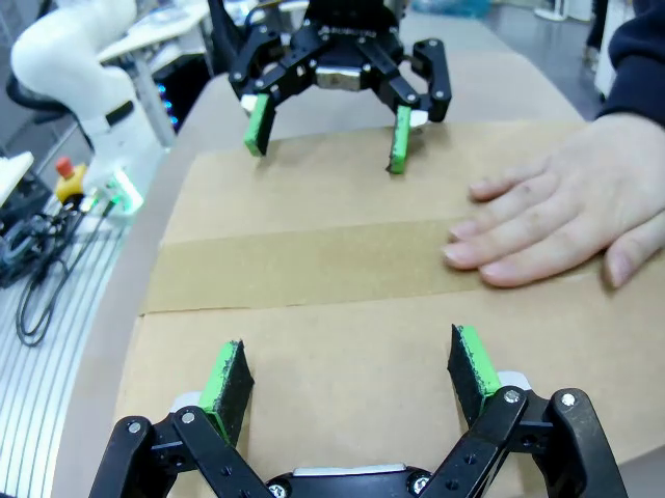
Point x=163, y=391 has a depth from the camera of 5.8 inches.
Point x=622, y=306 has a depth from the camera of 5.6 inches.
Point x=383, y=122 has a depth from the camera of 18.2 inches.
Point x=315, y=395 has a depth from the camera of 5.8 inches.
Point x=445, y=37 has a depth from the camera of 92.8 inches.
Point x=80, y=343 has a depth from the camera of 18.6 inches.
